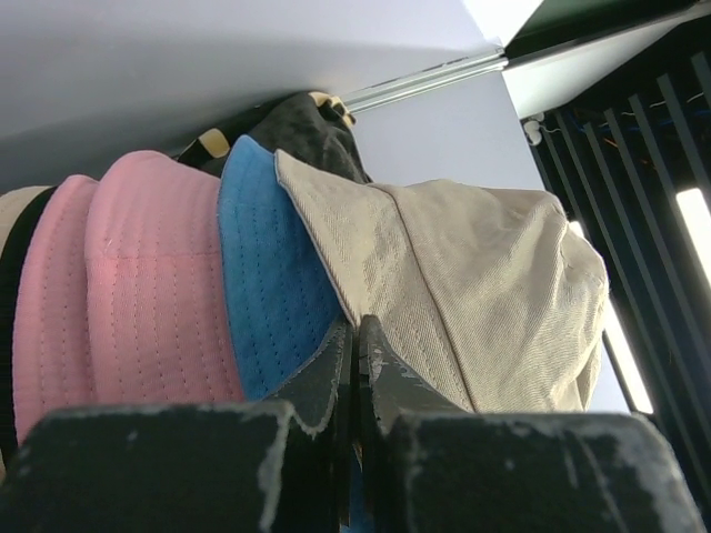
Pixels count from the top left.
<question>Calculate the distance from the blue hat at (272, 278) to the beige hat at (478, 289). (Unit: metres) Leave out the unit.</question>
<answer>0.076</answer>
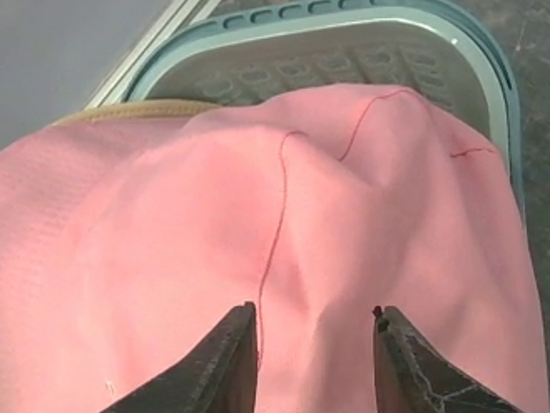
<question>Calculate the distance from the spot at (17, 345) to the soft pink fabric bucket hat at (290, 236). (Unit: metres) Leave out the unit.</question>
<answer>0.112</answer>
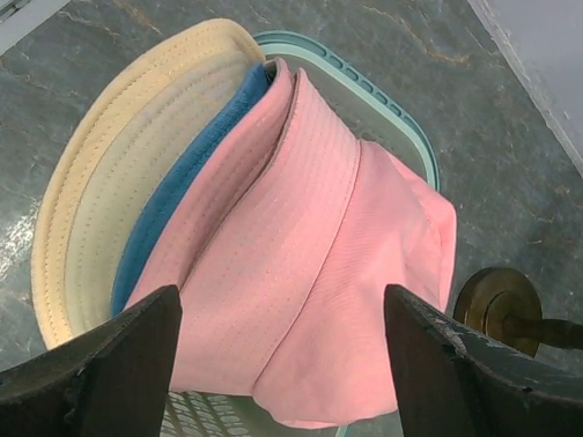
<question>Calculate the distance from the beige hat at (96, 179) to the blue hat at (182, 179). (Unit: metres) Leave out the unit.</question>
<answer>0.045</answer>
